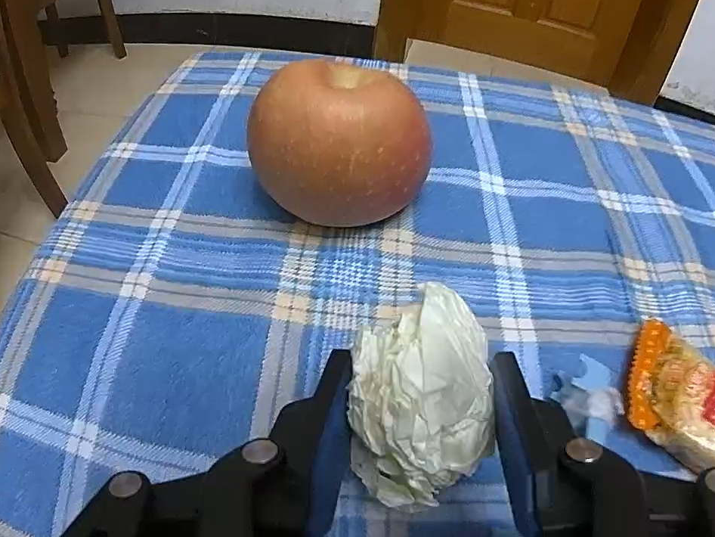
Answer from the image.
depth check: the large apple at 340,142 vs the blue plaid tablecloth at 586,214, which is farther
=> blue plaid tablecloth
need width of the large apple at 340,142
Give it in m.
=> 0.073
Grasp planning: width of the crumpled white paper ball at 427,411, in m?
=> 0.033
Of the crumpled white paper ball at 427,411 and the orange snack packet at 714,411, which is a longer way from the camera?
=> orange snack packet
